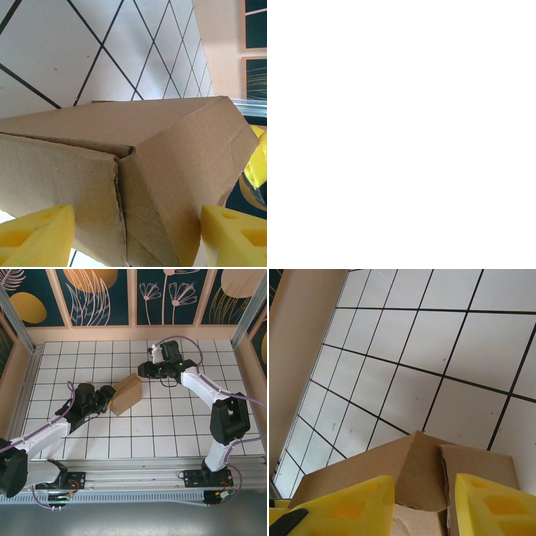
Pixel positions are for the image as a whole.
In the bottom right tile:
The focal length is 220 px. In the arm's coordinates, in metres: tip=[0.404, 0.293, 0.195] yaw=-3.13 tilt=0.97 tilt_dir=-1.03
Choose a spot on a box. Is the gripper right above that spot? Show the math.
Box: pixel (419, 463)
Where the gripper would land: (524, 479)
Offset right in the picture ≈ -0.029 m
Offset up in the picture ≈ 0.011 m
Picture right, in the arm's axes = (cos(yaw), sin(yaw)) = (cos(-3.13), sin(-3.13)) = (-1.000, -0.012)
Picture up, in the arm's axes = (-sin(yaw), cos(yaw)) = (0.012, -1.000)
Move = offset right × picture right + offset up × picture up = -0.029 × (-1.000, -0.012) + 0.011 × (0.012, -1.000) = (0.029, -0.011) m
New position = tip + move = (0.404, 0.293) + (0.029, -0.011) = (0.433, 0.282) m
Length of the move = √(0.029² + (-0.011)²) = 0.031 m
Lined up (within 0.02 m)? 0.031 ≥ 0.02, so no
